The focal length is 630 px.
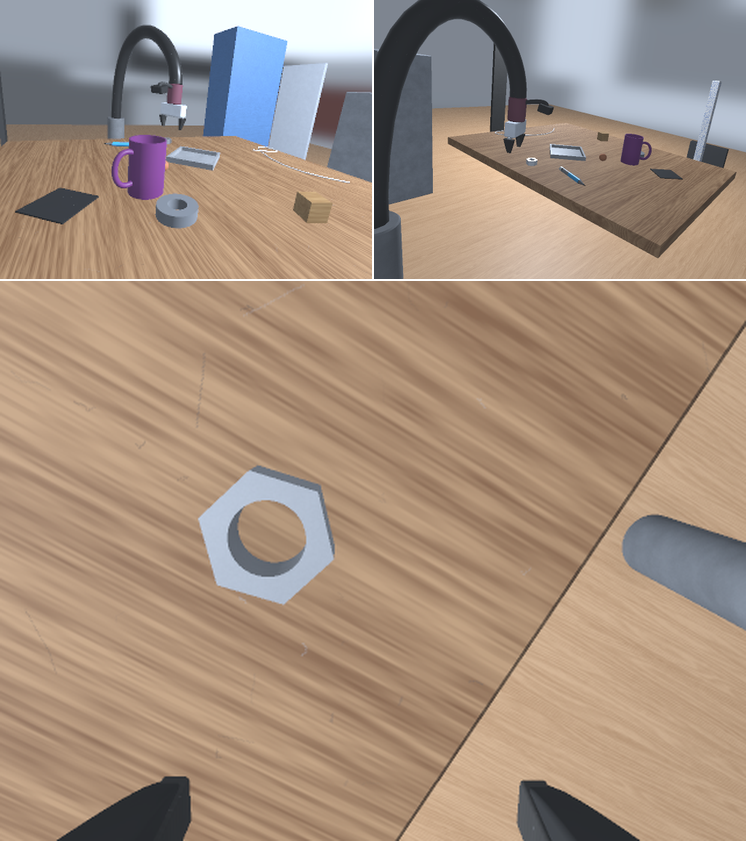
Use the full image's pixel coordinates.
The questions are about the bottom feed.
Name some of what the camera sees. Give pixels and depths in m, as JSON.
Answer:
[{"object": "nut", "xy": [251, 568], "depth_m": 0.173}]

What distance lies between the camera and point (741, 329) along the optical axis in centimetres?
17.7

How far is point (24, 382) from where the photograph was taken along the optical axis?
0.561ft

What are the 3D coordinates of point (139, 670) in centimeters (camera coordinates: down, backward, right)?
(3.3, -19.1, -7.0)

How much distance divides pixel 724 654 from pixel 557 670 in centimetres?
26.2

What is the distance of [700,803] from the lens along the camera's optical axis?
1.041 metres

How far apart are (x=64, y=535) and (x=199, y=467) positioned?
4.4 cm

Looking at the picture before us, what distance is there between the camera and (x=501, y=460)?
18.1 cm

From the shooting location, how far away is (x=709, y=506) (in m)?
0.927

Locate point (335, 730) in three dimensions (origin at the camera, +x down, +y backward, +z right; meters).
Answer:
(0.053, -0.199, -0.012)

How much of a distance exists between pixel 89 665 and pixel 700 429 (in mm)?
927

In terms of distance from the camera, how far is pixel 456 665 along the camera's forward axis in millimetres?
195

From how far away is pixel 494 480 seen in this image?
183 mm

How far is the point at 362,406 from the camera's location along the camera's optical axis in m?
0.176

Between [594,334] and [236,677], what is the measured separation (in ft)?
0.472
